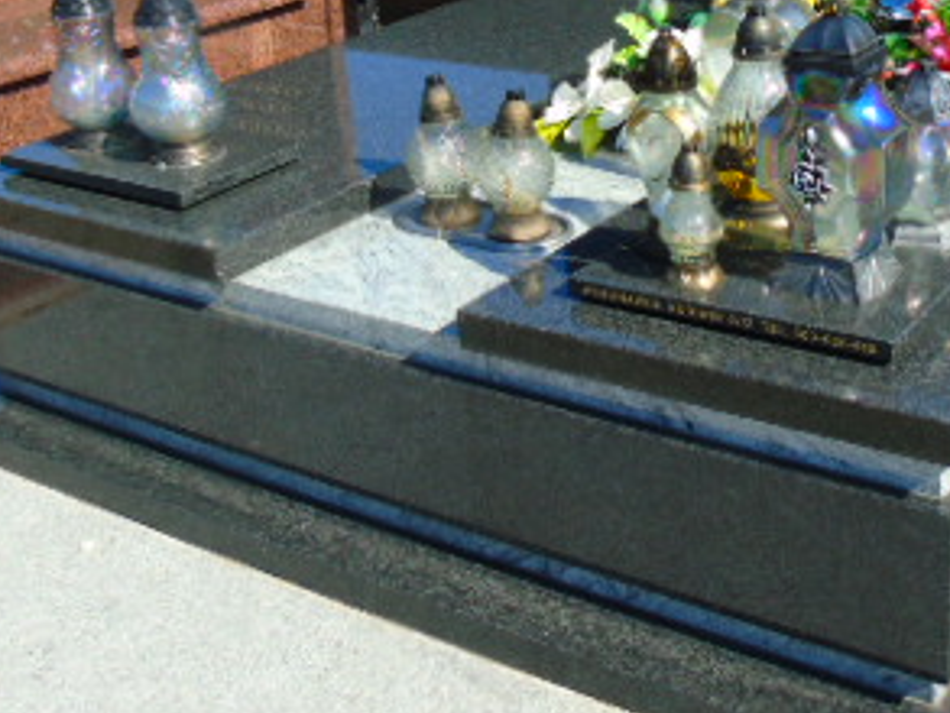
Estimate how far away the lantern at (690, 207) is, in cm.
204.4
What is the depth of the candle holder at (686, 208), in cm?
204.4
